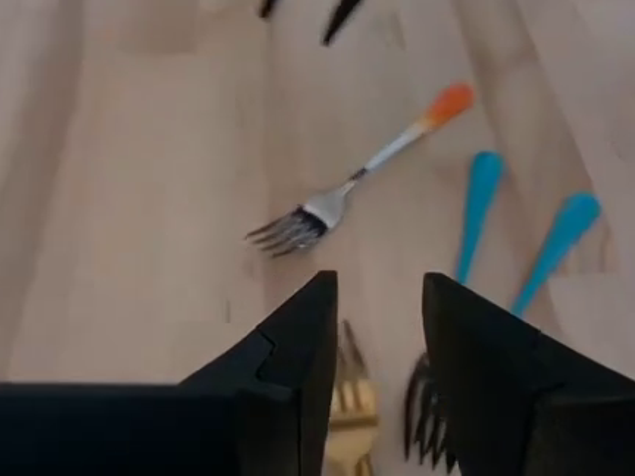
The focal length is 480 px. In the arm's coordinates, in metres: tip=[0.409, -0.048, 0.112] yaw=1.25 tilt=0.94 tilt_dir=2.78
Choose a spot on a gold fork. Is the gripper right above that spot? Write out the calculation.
Gold fork: at (356, 419)
Going straight down, the gripper lands at: (354, 399)
Gap right in the picture ≈ 0.001 m
Gap up in the picture ≈ -0.007 m
Picture right, in the arm's axes = (cos(yaw), sin(yaw)) = (cos(1.25), sin(1.25)) = (0.315, 0.949)
Picture up, in the arm's axes = (-sin(yaw), cos(yaw)) = (-0.949, 0.315)
Move = gap right · picture right + gap up · picture up = 0.001 · (0.315, 0.949) + (-0.007) · (-0.949, 0.315) = (0.007, -0.001) m
New position = tip + move = (0.409, -0.048) + (0.007, -0.001) = (0.416, -0.049) m
Length of the move = √(0.007² + (-0.001)²) = 0.007 m
Lined up (within 0.02 m)? 0.007 < 0.02, so yes
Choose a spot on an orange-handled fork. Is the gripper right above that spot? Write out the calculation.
Orange-handled fork: at (297, 231)
Going straight down, the gripper lands at: (354, 399)
Gap right in the picture ≈ -0.027 m
Gap up in the picture ≈ 0.085 m
Picture right, in the arm's axes = (cos(yaw), sin(yaw)) = (cos(1.25), sin(1.25)) = (0.315, 0.949)
Picture up, in the arm's axes = (-sin(yaw), cos(yaw)) = (-0.949, 0.315)
Move = gap right · picture right + gap up · picture up = -0.027 · (0.315, 0.949) + 0.085 · (-0.949, 0.315) = (-0.089, 0.001) m
New position = tip + move = (0.409, -0.048) + (-0.089, 0.001) = (0.320, -0.047) m
Length of the move = √((-0.089)² + 0.001²) = 0.089 m
Lined up (within 0.02 m)? 0.089 ≥ 0.02, so no
